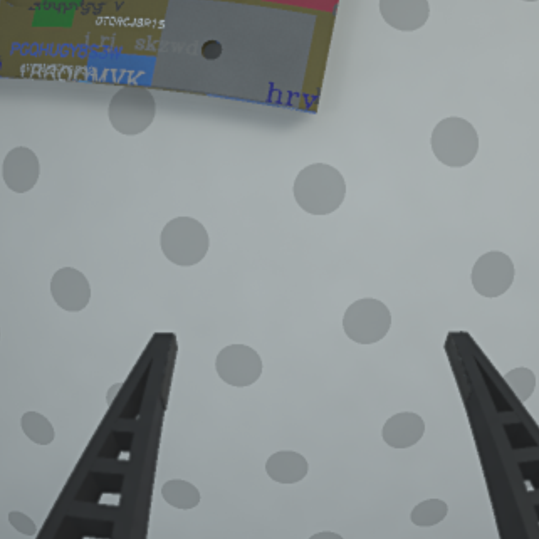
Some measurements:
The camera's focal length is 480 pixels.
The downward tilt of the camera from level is 76°.
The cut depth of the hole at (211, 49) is 0.5cm.
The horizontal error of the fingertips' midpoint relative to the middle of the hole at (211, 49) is 9.2cm.
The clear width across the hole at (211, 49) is 0.8cm.
